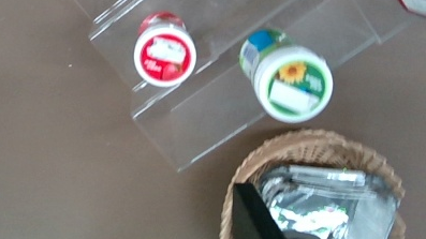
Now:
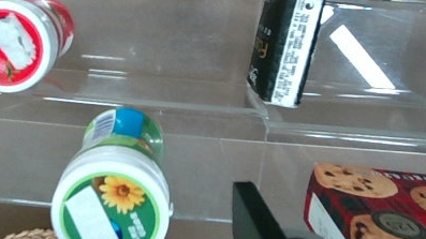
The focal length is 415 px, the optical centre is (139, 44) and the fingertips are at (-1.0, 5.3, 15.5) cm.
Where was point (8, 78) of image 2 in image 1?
[180, 71]
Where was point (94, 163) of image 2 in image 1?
[266, 70]
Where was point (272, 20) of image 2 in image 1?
out of view
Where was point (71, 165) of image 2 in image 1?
[256, 82]
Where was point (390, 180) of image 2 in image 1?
out of view
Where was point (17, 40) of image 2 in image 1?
[168, 48]
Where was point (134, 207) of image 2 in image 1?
[304, 74]
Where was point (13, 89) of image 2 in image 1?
[187, 74]
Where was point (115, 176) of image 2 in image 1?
[282, 67]
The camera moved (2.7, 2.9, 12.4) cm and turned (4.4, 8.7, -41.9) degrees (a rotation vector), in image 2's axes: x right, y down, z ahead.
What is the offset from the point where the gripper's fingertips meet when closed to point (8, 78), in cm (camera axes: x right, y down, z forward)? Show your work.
In image 1: (180, 71)
Lens distortion: small
With the camera's turn undone = (180, 71) rotated by (-4.4, -8.7, 41.9) degrees = (82, 99)
Shift in x = 82 - 8 = 74 px
Pixels from centre = 82 - 139 = -57 px
Depth = (focal length * move right - pixels from centre * move ahead) / shift = (415 * 2.7 - (-57) * 12.4) / 74 = (1120.5 - (-706.8)) / 74 = 1827.3 / 74 = 24.7 cm
Right of the camera = (x - centre x) * depth / focal length = (8 - 139) * 24.7 / 415 = -7.8 cm
Down from the camera = (y - centre y) * depth / focal length = (78 - 44) * 24.7 / 415 = 2.0 cm
From the fingertips = (right, down, depth) - fingertips = (-7.8, 2.0, 24.7) - (-1.0, 5.3, 15.5) = (-6.8, -3.3, 9.2) cm
Is that point where the fingertips would close? no
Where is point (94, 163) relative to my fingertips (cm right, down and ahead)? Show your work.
In image 1: (266, 70)
Lens distortion: small
With the camera's turn undone = (266, 70) rotated by (-4.4, -8.7, 41.9) degrees = (147, 154)
Shift in x = 147 - 94 = 53 px
Pixels from centre = 147 - 139 = 8 px
Depth = (focal length * move right - pixels from centre * move ahead) / shift = (415 * 2.7 - 8 * 12.4) / 53 = (1120.5 - 99.2) / 53 = 1021.3 / 53 = 19.3 cm
Right of the camera = (x - centre x) * depth / focal length = (94 - 139) * 19.3 / 415 = -2.1 cm
Down from the camera = (y - centre y) * depth / focal length = (163 - 44) * 19.3 / 415 = 5.5 cm
From the fingertips = (right, down, depth) - fingertips = (-2.1, 5.5, 19.3) - (-1.0, 5.3, 15.5) = (-1.1, 0.2, 3.8) cm
Is that point where the fingertips would close? no
